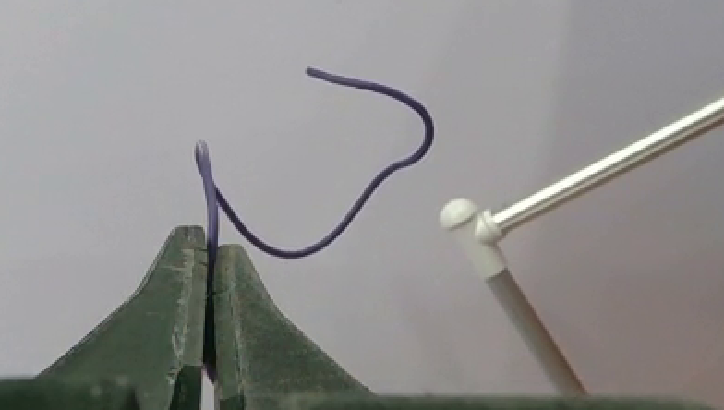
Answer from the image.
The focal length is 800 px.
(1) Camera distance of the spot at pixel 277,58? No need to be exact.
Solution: The camera is 30 inches from the spot at pixel 277,58.
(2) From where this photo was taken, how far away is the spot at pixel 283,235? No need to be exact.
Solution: 30 inches or so.
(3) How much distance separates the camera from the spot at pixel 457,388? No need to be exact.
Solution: 32 inches from the camera.
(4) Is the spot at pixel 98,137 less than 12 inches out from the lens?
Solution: no
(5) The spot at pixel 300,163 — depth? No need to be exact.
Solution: It's about 31 inches away.
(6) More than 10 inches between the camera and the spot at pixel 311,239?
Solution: yes
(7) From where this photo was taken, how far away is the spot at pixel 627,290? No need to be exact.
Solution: Close to 35 inches.
